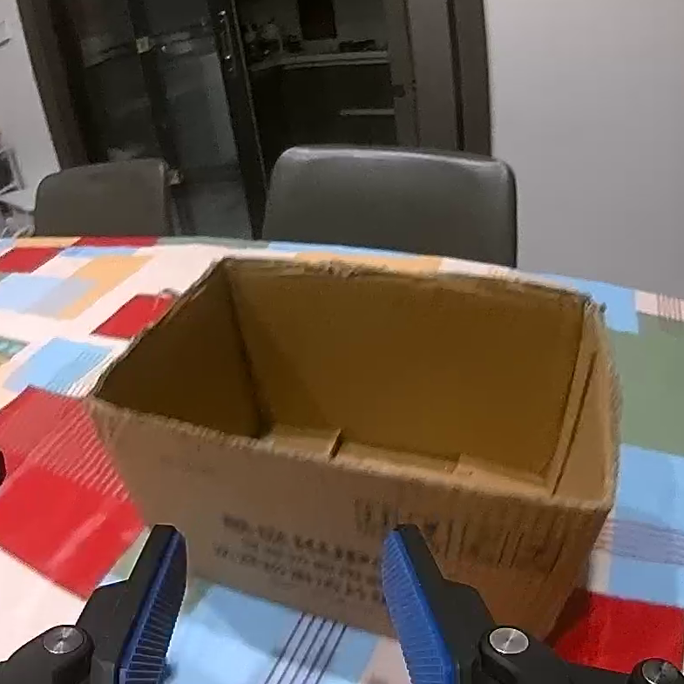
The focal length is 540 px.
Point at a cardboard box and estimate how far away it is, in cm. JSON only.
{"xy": [302, 408], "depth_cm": 39.8}
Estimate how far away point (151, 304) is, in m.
0.65
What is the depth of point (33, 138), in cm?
182.4
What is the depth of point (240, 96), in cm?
147.4
